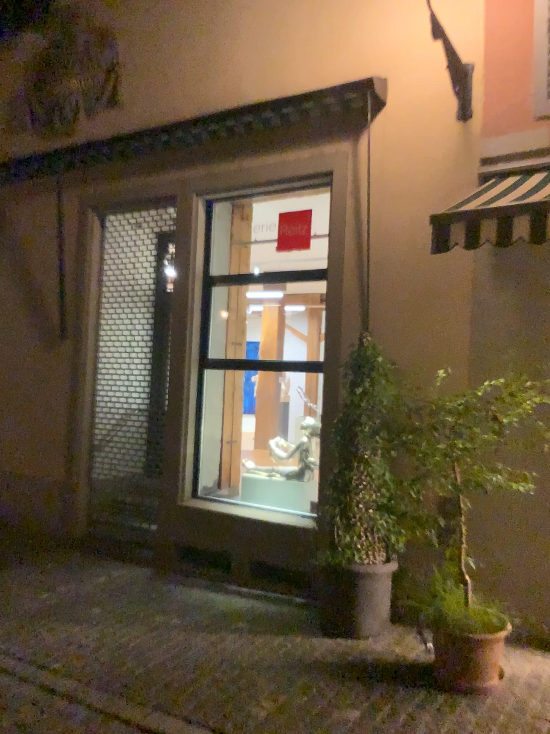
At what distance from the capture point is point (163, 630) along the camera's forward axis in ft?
14.6

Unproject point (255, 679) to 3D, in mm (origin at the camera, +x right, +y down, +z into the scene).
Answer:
(-114, 1929, 3713)

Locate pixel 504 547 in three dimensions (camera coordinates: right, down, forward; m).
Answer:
(1.66, 1.36, 4.44)

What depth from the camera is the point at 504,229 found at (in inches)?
128

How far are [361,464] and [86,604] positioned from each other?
2.53m

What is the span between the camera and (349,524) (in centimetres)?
453

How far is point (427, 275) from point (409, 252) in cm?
27

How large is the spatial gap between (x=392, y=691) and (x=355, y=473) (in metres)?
1.45

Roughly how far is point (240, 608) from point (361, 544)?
1.15m

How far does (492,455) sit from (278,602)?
7.29 ft

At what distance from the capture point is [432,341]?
482 centimetres

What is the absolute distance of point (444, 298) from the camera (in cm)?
474

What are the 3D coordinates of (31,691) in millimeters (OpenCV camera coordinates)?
(-1414, 1935, 3596)

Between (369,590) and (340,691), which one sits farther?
(369,590)

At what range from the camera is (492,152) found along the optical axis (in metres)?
4.69

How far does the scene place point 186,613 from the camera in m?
4.77

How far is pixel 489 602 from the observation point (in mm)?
4438

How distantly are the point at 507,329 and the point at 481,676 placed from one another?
2.31 meters

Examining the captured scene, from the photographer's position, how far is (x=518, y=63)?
14.4ft
